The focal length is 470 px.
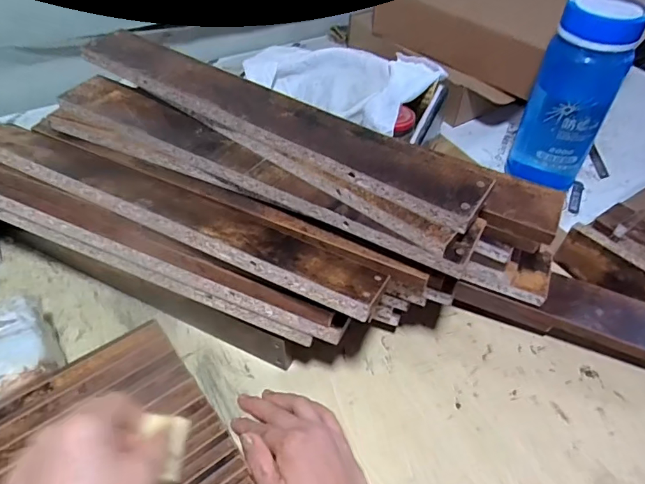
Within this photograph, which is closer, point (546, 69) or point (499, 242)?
point (499, 242)

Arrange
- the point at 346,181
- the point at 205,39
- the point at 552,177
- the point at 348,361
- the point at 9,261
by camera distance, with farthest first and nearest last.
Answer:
the point at 205,39 → the point at 552,177 → the point at 9,261 → the point at 348,361 → the point at 346,181

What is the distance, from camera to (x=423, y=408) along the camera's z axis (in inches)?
18.32

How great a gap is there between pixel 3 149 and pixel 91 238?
0.440 feet

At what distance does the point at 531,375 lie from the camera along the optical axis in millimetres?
491

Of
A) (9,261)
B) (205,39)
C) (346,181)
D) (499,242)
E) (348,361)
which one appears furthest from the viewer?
(205,39)

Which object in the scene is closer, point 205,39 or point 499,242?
point 499,242

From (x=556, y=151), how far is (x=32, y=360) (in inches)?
27.11

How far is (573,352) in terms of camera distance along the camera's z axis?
0.514 metres

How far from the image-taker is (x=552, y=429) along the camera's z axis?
1.485 feet

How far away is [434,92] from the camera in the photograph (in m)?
0.704

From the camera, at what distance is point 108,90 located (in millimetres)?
535

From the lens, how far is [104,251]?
0.474 metres

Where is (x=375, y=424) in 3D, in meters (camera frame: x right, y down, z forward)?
(0.051, 0.174, 0.451)

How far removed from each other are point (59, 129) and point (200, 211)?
22.2 cm

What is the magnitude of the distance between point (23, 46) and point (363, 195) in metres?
0.769

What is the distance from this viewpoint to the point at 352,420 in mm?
454

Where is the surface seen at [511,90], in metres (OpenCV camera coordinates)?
(0.313, -0.251, 0.781)

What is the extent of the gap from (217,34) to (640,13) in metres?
0.771

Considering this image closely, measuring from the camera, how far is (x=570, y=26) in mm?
595

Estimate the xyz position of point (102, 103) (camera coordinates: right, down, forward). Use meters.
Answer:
(-0.240, -0.152, 0.517)

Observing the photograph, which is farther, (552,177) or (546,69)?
(552,177)

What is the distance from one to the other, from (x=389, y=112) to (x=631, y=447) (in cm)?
45.8
